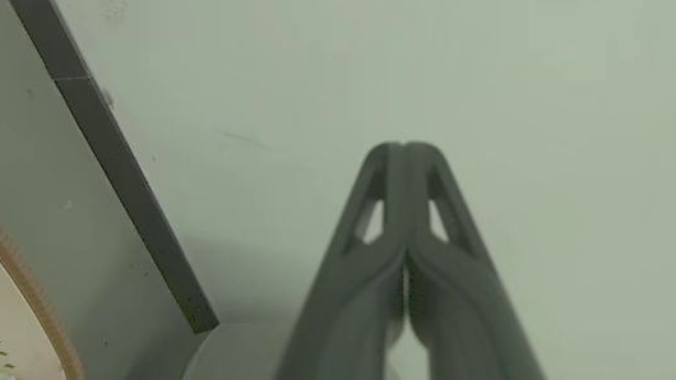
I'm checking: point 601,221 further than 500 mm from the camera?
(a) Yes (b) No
(a) Yes

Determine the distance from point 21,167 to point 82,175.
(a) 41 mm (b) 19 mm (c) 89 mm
(c) 89 mm

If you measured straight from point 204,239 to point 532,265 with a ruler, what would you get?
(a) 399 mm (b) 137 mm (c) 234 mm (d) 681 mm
(a) 399 mm

